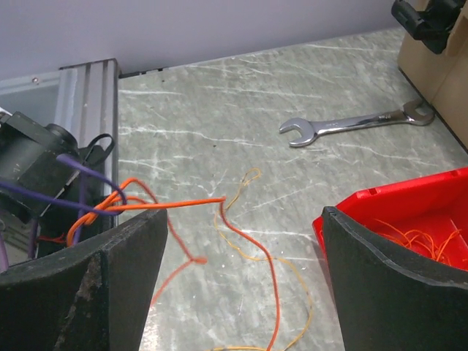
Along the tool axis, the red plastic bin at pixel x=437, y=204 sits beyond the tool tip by 0.125 metres.
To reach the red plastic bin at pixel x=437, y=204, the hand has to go right.
